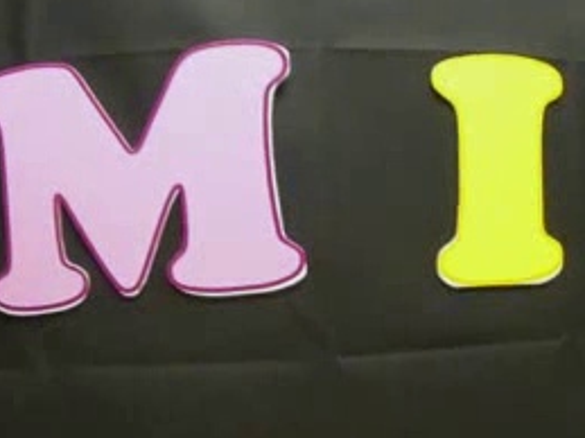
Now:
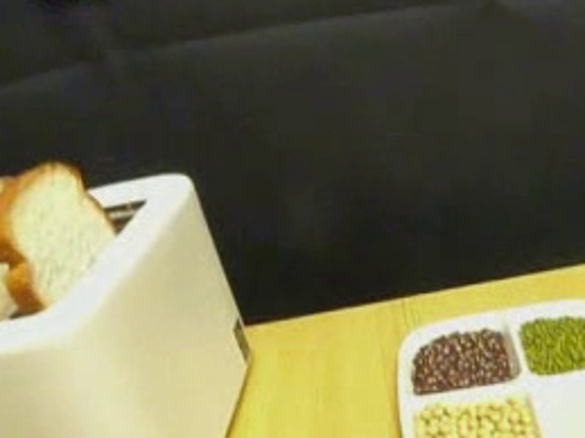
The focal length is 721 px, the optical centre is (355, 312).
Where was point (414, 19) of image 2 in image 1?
[267, 365]
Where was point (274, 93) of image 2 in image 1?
[155, 412]
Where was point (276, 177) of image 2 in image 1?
out of view
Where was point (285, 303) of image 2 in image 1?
out of view
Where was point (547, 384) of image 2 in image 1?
out of view
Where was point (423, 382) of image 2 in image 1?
out of view
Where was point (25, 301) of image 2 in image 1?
out of view
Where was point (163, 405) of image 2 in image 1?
out of view
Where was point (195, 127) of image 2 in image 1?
[95, 429]
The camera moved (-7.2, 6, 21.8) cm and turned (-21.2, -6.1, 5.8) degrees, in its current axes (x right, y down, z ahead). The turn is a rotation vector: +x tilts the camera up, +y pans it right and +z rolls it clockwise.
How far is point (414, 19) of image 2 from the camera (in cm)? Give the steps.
In image 1: (267, 365)
Lens distortion: too large to triangulate
Depth by eye ≈ 56.7 cm
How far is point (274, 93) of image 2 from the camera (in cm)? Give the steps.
In image 1: (155, 412)
Lens distortion: too large to triangulate
Depth by eye ≈ 58.2 cm
